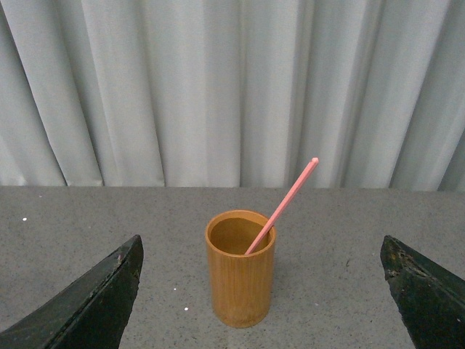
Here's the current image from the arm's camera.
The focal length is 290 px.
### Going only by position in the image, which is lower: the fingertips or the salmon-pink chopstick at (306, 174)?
the fingertips

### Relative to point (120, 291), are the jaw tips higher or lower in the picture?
higher

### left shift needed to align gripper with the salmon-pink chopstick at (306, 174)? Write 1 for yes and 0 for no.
0

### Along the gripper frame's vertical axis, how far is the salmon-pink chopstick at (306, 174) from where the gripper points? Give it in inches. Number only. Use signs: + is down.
3

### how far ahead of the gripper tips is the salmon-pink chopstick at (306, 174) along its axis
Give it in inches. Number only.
7

